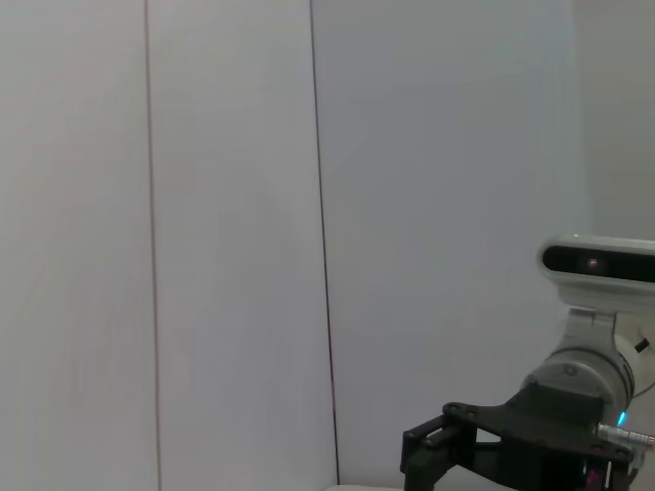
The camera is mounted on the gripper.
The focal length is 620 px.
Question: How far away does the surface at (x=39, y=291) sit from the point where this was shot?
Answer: The depth is 49.9 cm.

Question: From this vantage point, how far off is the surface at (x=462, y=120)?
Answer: Maybe 88.6 cm.

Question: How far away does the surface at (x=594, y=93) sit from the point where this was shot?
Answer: Looks like 84.2 cm.

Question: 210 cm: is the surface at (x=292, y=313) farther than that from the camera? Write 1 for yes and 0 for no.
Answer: 0

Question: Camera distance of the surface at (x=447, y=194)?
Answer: Its depth is about 89.3 cm.

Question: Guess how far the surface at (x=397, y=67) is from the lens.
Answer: Roughly 91.6 cm.

